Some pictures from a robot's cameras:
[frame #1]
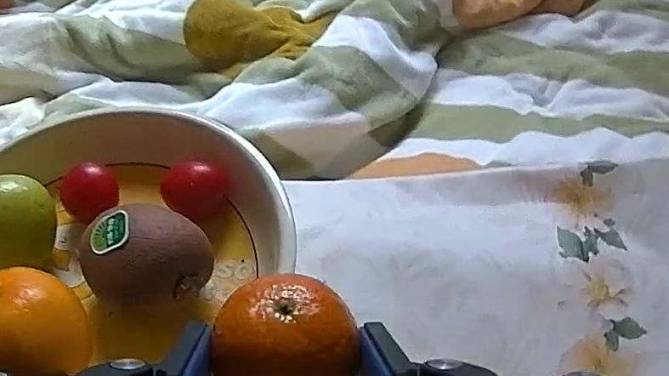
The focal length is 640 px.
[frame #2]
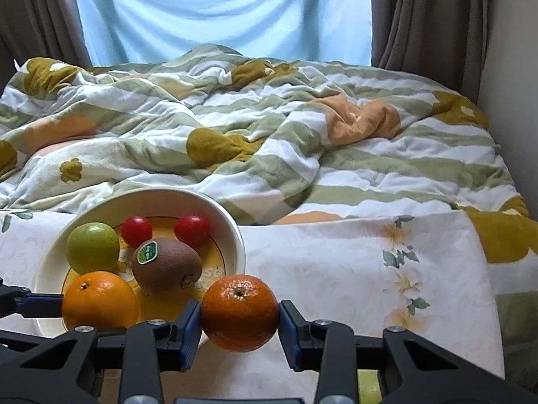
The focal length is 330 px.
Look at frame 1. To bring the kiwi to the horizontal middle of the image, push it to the right.
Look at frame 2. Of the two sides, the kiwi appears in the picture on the left.
